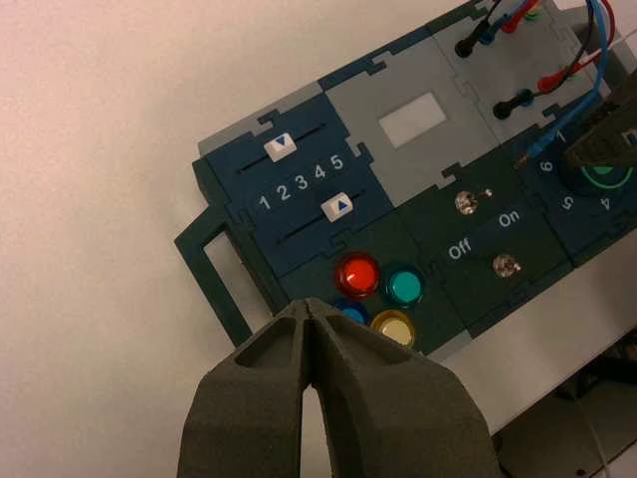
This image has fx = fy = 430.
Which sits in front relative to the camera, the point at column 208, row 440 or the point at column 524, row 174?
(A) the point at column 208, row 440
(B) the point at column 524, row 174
A
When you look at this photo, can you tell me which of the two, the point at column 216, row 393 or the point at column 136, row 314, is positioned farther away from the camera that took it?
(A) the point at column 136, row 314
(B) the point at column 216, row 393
A
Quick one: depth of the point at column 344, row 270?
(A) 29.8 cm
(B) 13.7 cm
A
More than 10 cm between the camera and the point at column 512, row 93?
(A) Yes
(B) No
A
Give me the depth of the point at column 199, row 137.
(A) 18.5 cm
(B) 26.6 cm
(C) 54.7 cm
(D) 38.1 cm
D
